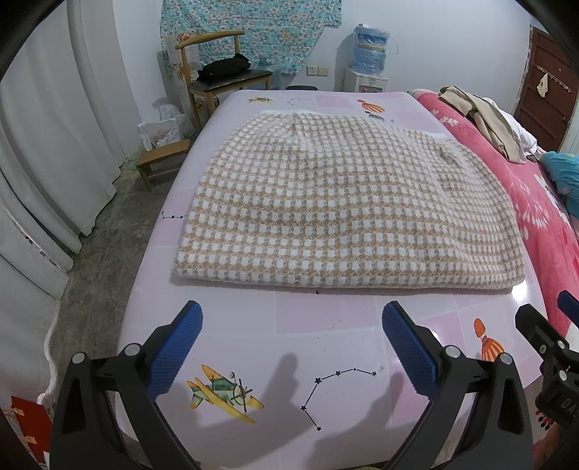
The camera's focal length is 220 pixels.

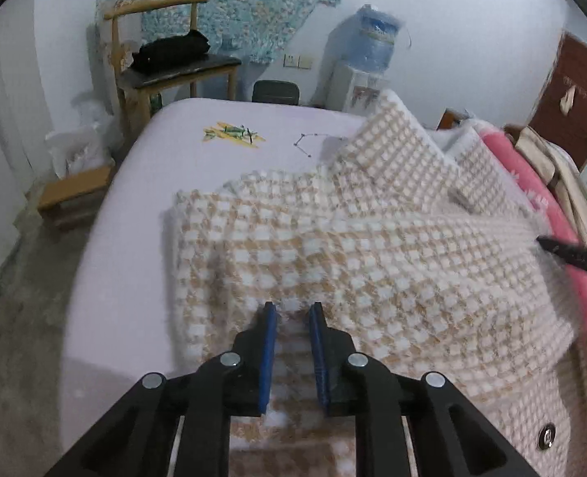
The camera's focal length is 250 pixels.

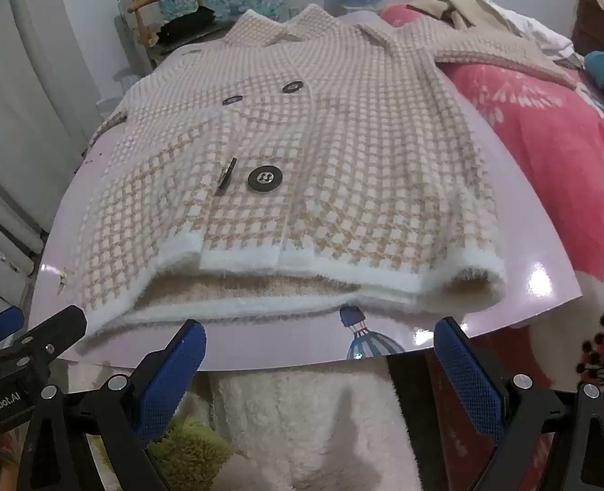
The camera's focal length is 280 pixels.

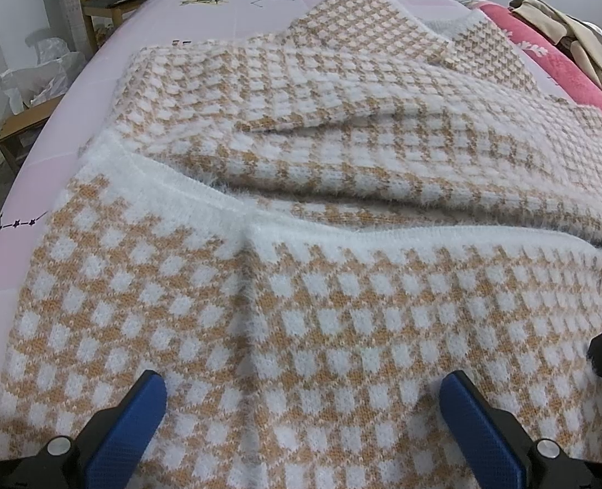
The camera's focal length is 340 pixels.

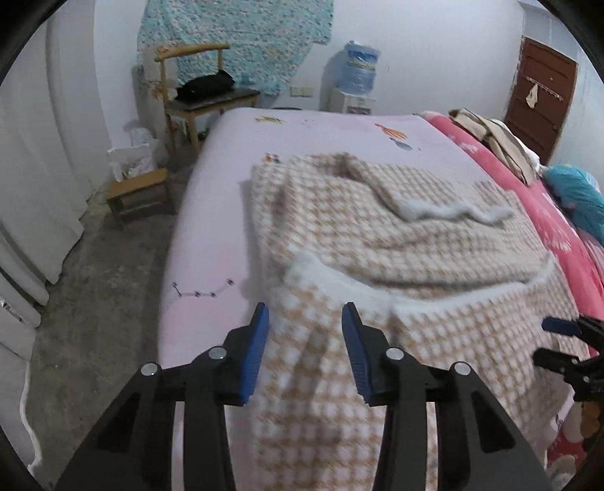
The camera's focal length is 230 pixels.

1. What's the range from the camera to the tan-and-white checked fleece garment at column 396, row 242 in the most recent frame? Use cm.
The camera is separated from the tan-and-white checked fleece garment at column 396, row 242 in the most recent frame by 18.0 cm.
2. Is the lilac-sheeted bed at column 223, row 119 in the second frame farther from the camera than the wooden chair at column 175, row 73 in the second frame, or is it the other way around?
Between the lilac-sheeted bed at column 223, row 119 in the second frame and the wooden chair at column 175, row 73 in the second frame, the greater distance from the camera belongs to the wooden chair.
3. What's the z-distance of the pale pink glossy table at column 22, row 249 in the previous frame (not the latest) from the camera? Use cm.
The pale pink glossy table at column 22, row 249 in the previous frame (not the latest) appears at a camera distance of 13.7 cm.
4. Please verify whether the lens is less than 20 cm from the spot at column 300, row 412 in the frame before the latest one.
Yes
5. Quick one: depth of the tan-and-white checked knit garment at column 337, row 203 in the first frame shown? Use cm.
In camera coordinates, the tan-and-white checked knit garment at column 337, row 203 in the first frame shown has a depth of 21.8 cm.
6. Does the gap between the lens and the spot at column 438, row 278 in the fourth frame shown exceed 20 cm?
No
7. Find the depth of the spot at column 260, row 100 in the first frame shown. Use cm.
The estimated depth of the spot at column 260, row 100 in the first frame shown from the camera is 47.3 cm.
